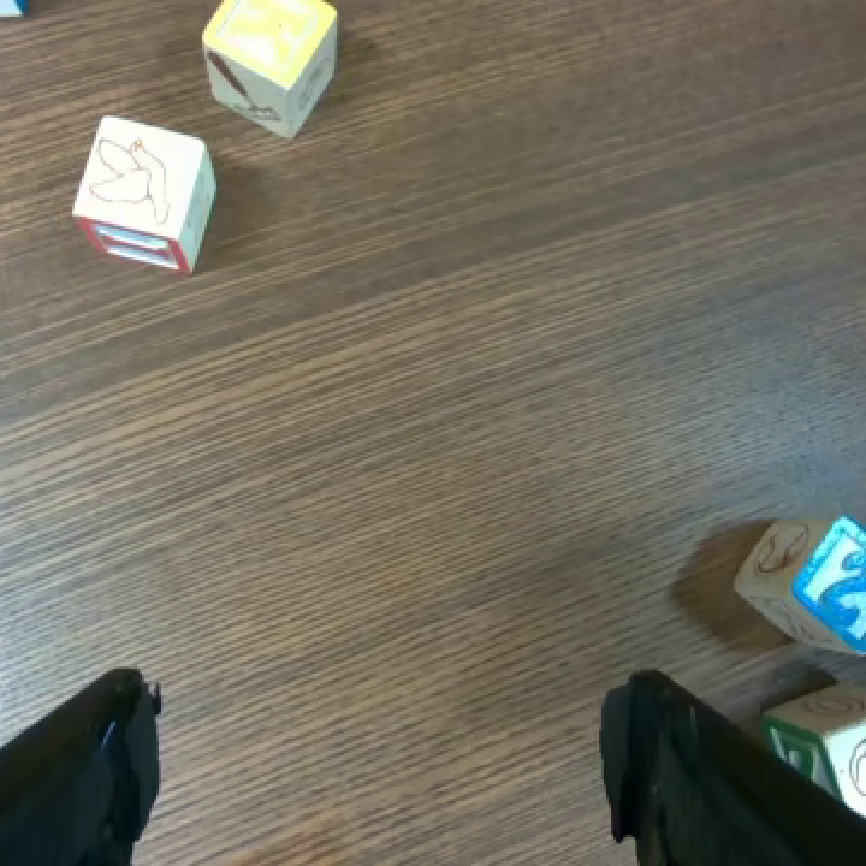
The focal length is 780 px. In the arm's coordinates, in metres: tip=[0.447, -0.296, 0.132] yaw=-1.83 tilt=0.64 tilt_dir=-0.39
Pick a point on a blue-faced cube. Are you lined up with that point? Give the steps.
Blue-faced cube: pixel (823, 580)
Spot straight below the gripper: (343, 628)
Offset right in the image ~ 0.132 m
Offset up in the image ~ 0.015 m
Image right, in the arm's axes = (cos(yaw), sin(yaw)) = (cos(-1.83), sin(-1.83)) = (-0.256, -0.967)
Image up, in the arm's axes = (-sin(yaw), cos(yaw)) = (0.967, -0.256)
Move = offset right * image right + offset up * image up = 0.132 * (-0.256, -0.967) + 0.015 * (0.967, -0.256) = (-0.019, -0.131) m
Target = tip + move = (0.447, -0.296) + (-0.019, -0.131) = (0.428, -0.427) m
Length of the move = sqrt((-0.019)**2 + (-0.131)**2) = 0.132 m
Lined up (within 0.02 m)? 0.132 >= 0.02, so no
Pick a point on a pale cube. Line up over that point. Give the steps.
Pale cube: pixel (145, 188)
Spot straight below the gripper: (343, 628)
Offset right in the image ~ -0.058 m
Offset up in the image ~ 0.119 m
Image right, in the arm's axes = (cos(yaw), sin(yaw)) = (cos(-1.83), sin(-1.83)) = (-0.256, -0.967)
Image up, in the arm's axes = (-sin(yaw), cos(yaw)) = (0.967, -0.256)
Move = offset right * image right + offset up * image up = -0.058 * (-0.256, -0.967) + 0.119 * (0.967, -0.256) = (0.130, 0.026) m
Target = tip + move = (0.447, -0.296) + (0.130, 0.026) = (0.577, -0.270) m
Length of the move = sqrt(0.130**2 + 0.026**2) = 0.133 m
Already lined up (within 0.02 m)? 0.133 >= 0.02, so no
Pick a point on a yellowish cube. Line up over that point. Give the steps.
Yellowish cube: pixel (268, 39)
Spot straight below the gripper: (343, 628)
Offset right in the image ~ -0.027 m
Offset up in the image ~ 0.167 m
Image right, in the arm's axes = (cos(yaw), sin(yaw)) = (cos(-1.83), sin(-1.83)) = (-0.256, -0.967)
Image up, in the arm's axes = (-sin(yaw), cos(yaw)) = (0.967, -0.256)
Move = offset right * image right + offset up * image up = -0.027 * (-0.256, -0.967) + 0.167 * (0.967, -0.256) = (0.168, -0.017) m
Target = tip + move = (0.447, -0.296) + (0.168, -0.017) = (0.615, -0.313) m
Length of the move = sqrt(0.168**2 + (-0.017)**2) = 0.169 m
Already lined up (within 0.02 m)? 0.169 >= 0.02, so no
